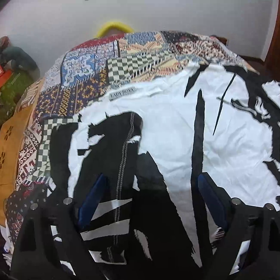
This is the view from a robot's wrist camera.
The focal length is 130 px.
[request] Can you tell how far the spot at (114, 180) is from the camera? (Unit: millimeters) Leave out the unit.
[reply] 131
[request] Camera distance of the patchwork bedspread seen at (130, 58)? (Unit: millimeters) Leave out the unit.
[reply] 328
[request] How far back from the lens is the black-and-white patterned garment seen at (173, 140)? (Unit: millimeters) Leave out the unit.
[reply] 133
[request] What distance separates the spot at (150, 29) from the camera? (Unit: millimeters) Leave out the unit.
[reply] 908
